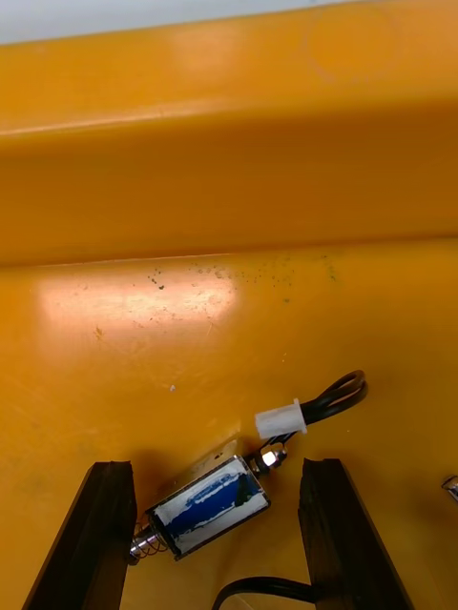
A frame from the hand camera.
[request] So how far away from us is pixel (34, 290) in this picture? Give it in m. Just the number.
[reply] 0.122
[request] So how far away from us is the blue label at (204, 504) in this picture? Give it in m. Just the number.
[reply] 0.098
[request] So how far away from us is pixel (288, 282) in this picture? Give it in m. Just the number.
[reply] 0.115
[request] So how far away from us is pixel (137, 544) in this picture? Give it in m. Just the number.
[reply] 0.104
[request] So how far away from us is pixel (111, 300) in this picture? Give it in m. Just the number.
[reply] 0.119
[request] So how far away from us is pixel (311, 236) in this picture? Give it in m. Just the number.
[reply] 0.106
